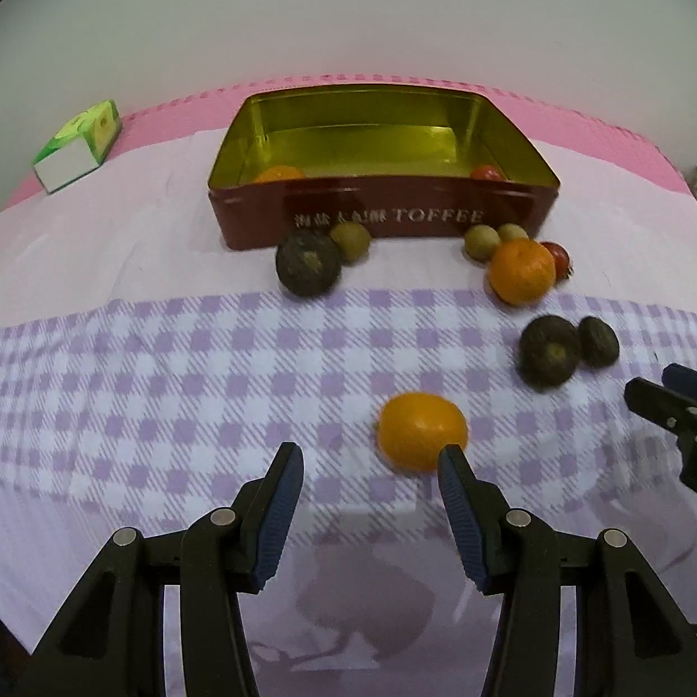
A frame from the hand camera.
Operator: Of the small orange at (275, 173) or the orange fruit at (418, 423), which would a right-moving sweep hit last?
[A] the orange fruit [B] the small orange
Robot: [A] the orange fruit
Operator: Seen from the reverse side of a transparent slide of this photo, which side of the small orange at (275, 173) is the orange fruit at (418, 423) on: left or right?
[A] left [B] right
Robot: [A] left
